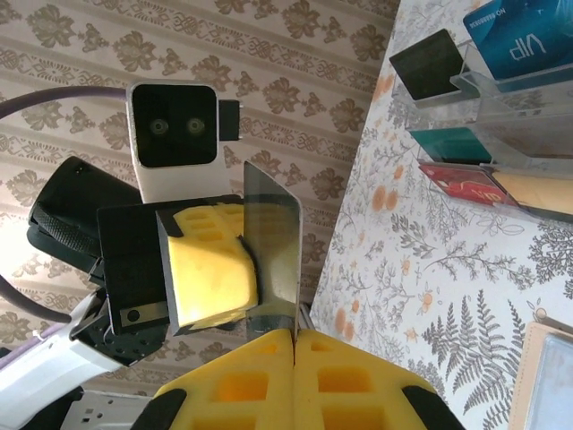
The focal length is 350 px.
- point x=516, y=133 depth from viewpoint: 9 inches
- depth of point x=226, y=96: 26 inches
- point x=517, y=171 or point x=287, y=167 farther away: point x=287, y=167
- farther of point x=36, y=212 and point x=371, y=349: point x=371, y=349
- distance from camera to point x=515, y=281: 10 inches
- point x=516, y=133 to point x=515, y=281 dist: 5 inches
